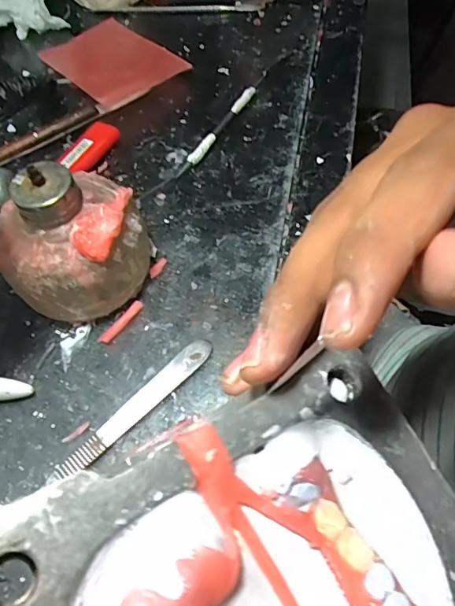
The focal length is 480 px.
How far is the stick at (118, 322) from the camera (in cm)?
25.7
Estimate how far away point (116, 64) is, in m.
0.382
